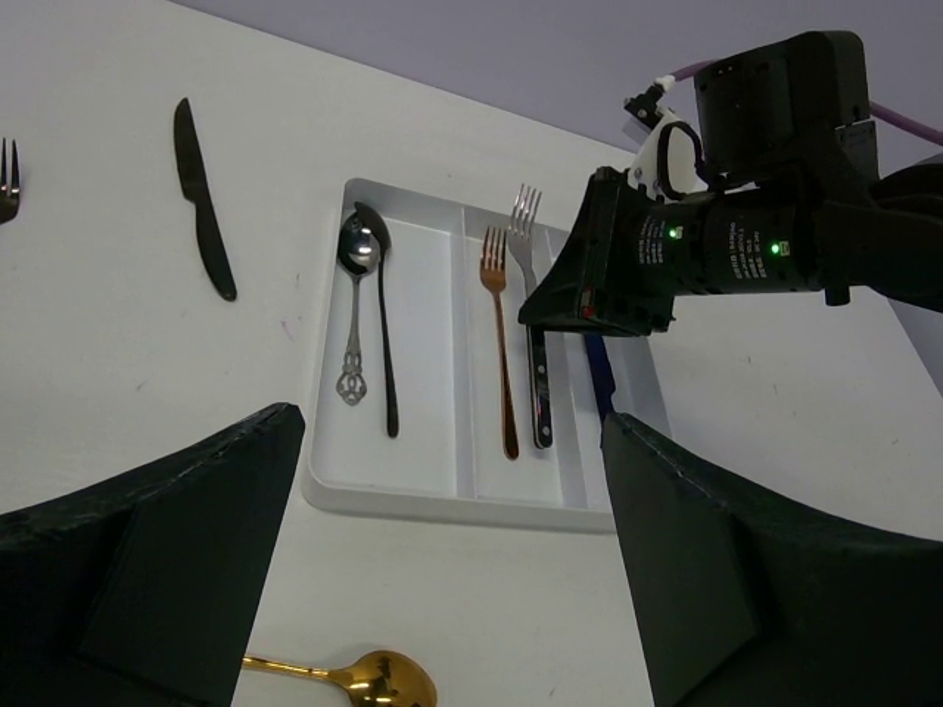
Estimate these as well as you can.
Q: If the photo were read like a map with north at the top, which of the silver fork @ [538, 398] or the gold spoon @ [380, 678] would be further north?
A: the silver fork
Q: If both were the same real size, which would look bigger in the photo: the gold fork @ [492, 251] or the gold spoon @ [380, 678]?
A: the gold spoon
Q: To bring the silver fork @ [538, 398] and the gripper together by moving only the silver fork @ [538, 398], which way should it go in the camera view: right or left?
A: left
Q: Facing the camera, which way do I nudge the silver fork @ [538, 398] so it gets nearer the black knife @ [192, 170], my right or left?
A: right
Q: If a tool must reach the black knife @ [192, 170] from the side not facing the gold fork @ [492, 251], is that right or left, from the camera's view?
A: left
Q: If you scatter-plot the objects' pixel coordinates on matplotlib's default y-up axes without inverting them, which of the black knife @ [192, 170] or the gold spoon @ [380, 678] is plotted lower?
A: the black knife
